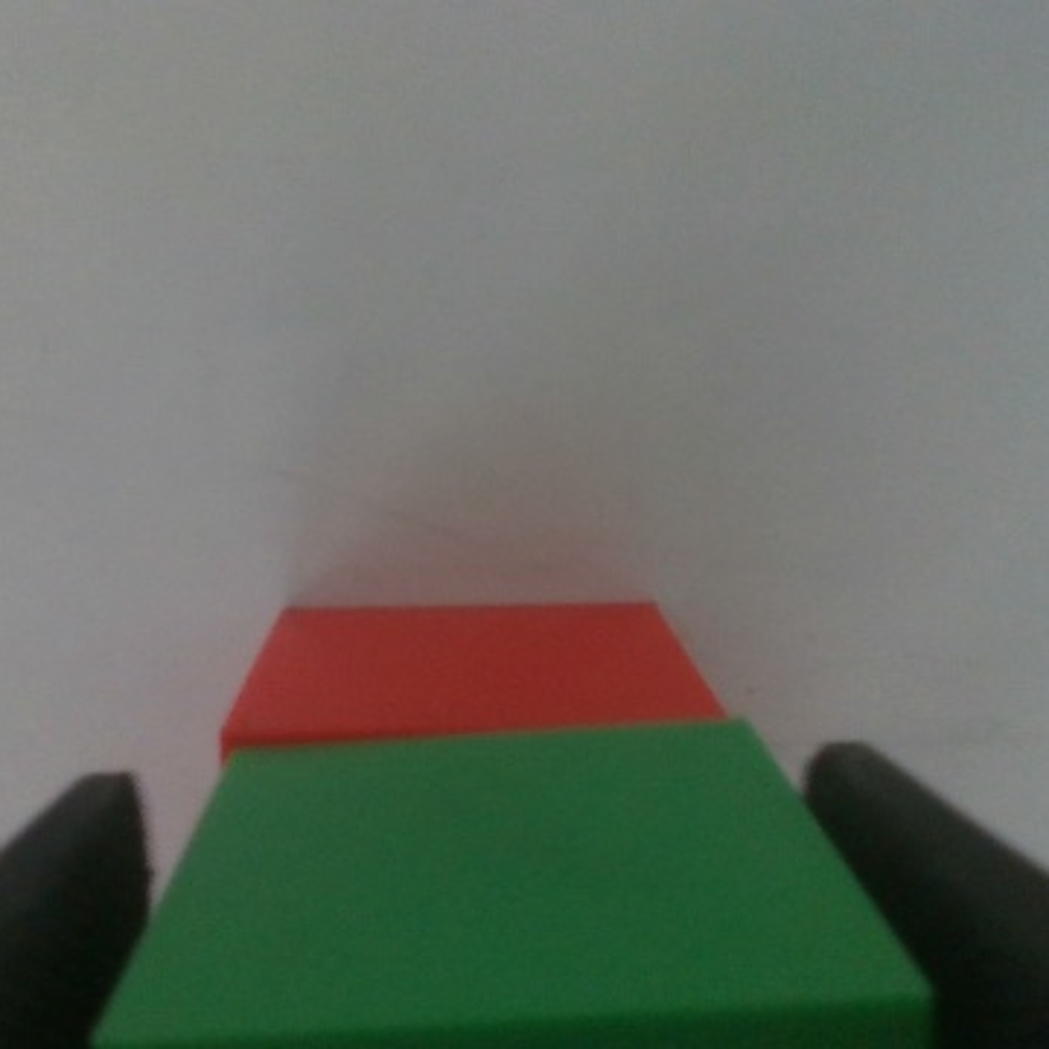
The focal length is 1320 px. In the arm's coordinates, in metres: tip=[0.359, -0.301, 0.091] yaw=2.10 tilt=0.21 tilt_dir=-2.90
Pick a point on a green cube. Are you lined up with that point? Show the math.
Green cube: at (508, 893)
Spot straight below the gripper: (455, 695)
Offset right in the picture ≈ -0.002 m
Offset up in the picture ≈ 0.009 m (as if seen from straight overhead; perspective puts the point's pixel below the landing spot)
Picture right, in the arm's axes = (cos(yaw), sin(yaw)) = (cos(2.10), sin(2.10)) = (-0.505, 0.863)
Picture up, in the arm's axes = (-sin(yaw), cos(yaw)) = (-0.863, -0.505)
Move = offset right · picture right + offset up · picture up = -0.002 · (-0.505, 0.863) + 0.009 · (-0.863, -0.505) = (-0.007, -0.006) m
Goal = tip + move = (0.359, -0.301) + (-0.007, -0.006) = (0.352, -0.307) m
Length of the move = √((-0.007)² + (-0.006)²) = 0.009 m
Lined up (within 0.02 m)? 0.009 < 0.02, so yes
